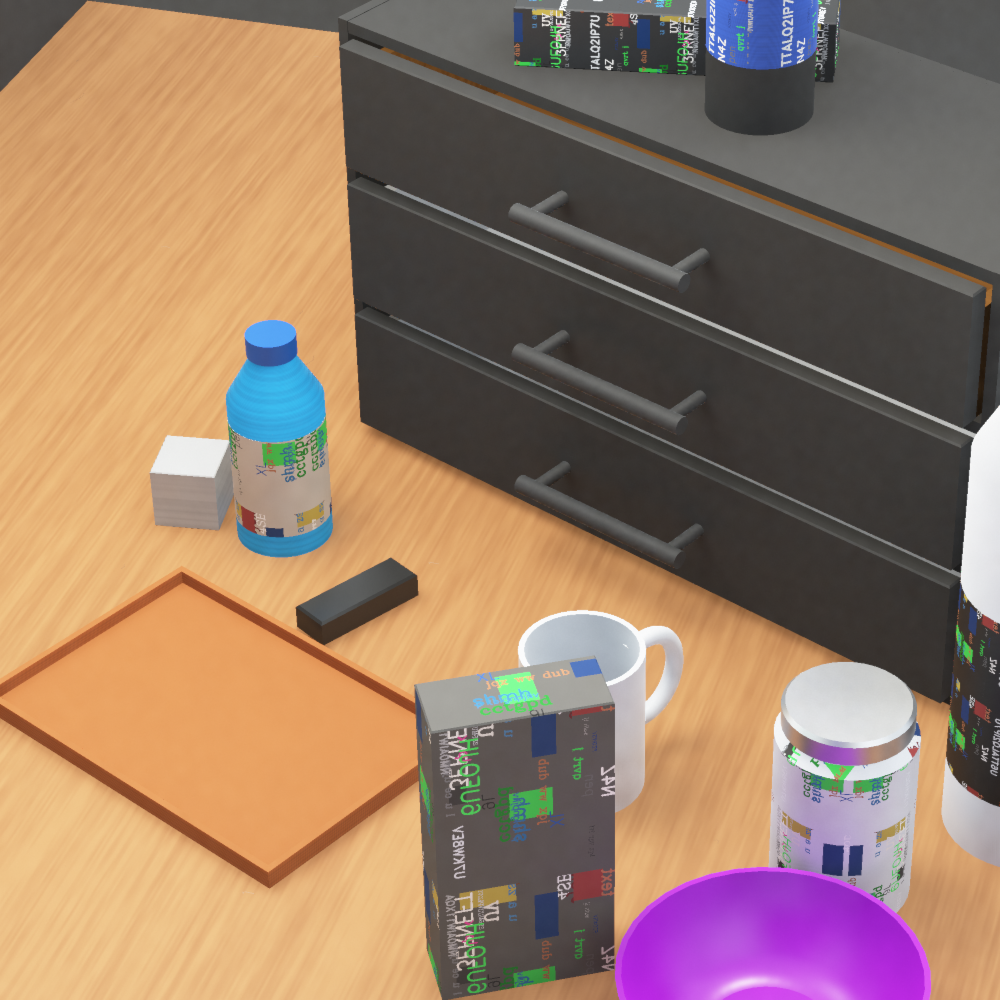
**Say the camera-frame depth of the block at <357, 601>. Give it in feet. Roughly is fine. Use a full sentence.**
The range from the camera to the block at <357, 601> is 6 feet.

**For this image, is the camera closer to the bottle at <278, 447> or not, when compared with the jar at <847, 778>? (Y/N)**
N

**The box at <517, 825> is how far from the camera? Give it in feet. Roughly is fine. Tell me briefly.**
The box at <517, 825> is at a depth of 5 feet.

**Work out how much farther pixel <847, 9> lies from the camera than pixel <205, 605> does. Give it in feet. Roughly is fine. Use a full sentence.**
The additional distance from the camera to pixel <847, 9>, beyond pixel <205, 605>, is 8 feet.

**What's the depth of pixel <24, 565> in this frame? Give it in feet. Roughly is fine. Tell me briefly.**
The depth of pixel <24, 565> is 6 feet.

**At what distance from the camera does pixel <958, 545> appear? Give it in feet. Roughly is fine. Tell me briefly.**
The camera is separated from pixel <958, 545> by 5 feet.

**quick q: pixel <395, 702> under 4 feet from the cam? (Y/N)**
N

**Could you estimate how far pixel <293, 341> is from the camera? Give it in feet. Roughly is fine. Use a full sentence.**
The estimated depth of pixel <293, 341> from the camera is 6 feet.

